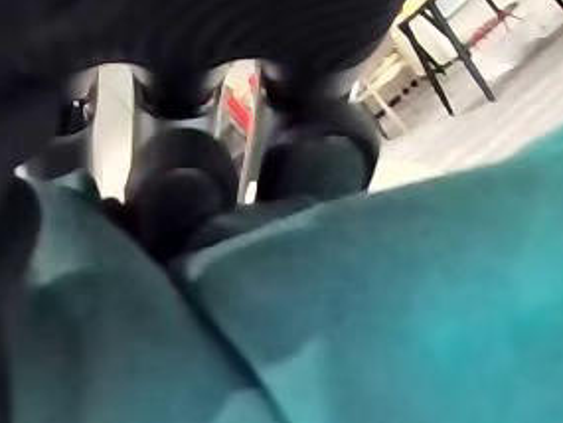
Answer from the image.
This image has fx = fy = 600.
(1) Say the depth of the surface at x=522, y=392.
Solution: 8.6 centimetres
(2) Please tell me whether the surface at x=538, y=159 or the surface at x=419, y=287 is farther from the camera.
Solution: the surface at x=538, y=159
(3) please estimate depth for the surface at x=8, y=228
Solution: 5.7 centimetres
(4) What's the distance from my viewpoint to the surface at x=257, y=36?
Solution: 8.0 centimetres
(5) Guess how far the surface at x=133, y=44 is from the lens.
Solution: 7.6 centimetres
